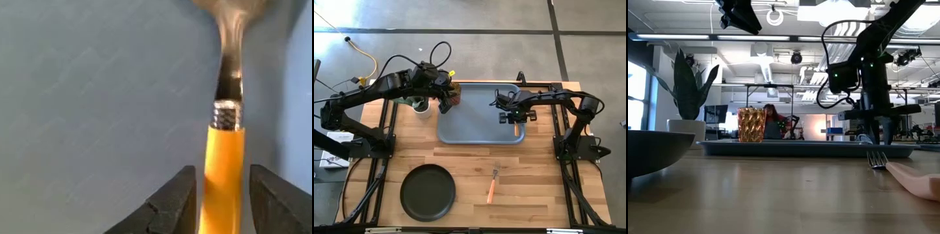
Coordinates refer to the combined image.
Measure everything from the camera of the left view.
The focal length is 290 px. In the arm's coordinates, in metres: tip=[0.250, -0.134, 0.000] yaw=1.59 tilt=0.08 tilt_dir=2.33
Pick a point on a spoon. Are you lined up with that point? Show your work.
Spoon: at (224, 144)
Going straight down, the gripper lands at: (226, 176)
Offset right in the picture: about -0.002 m
Offset up in the picture: about 0.015 m
Picture right, in the arm's axes = (cos(yaw), sin(yaw)) = (cos(1.59), sin(1.59)) = (-0.019, 1.000)
Picture up, in the arm's axes = (-sin(yaw), cos(yaw)) = (-1.000, -0.019)
Move = offset right * picture right + offset up * picture up = -0.002 * (-0.019, 1.000) + 0.015 * (-1.000, -0.019) = (-0.015, -0.002) m
Target = tip + move = (0.250, -0.134) + (-0.015, -0.002) = (0.235, -0.136) m
Length of the move = sqrt((-0.015)^2 + (-0.002)^2) = 0.015 m
Lined up (within 0.02 m)? 0.015 < 0.02, so yes
